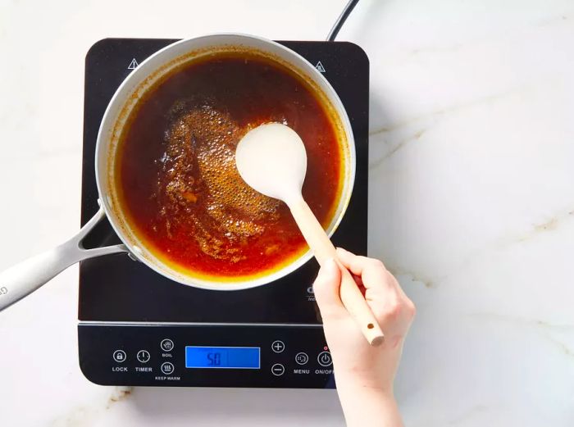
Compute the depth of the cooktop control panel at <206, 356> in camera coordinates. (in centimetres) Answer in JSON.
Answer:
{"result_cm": 85}
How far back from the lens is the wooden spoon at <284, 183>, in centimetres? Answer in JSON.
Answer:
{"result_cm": 78}
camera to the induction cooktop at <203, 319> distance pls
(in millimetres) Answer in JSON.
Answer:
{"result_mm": 851}
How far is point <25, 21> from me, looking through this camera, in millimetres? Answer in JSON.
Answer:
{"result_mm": 893}
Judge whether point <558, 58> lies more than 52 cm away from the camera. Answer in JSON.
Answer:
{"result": true}
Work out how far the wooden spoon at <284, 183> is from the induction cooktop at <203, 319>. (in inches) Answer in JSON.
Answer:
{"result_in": 7}
